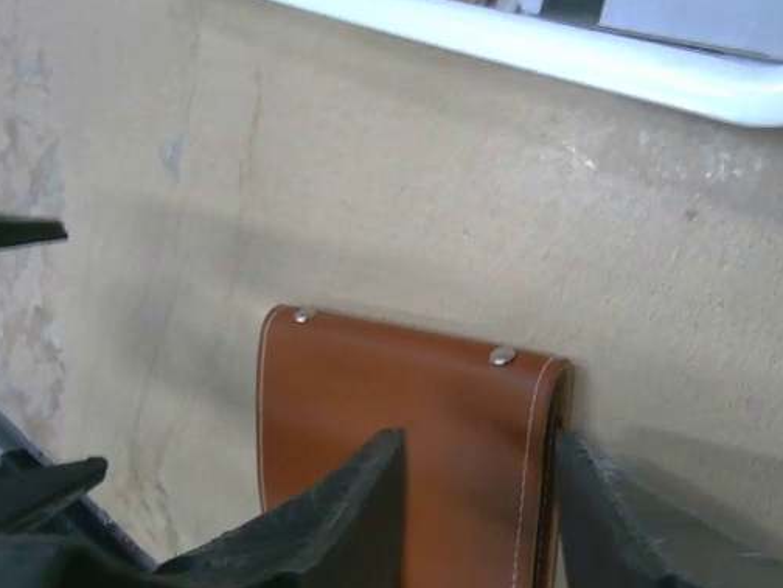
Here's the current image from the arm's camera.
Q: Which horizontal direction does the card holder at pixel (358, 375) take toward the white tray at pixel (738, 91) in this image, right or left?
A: Right
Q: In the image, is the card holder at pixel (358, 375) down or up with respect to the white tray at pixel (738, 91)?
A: Down
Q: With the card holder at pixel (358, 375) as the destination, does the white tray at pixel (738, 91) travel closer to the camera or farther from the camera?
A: Farther
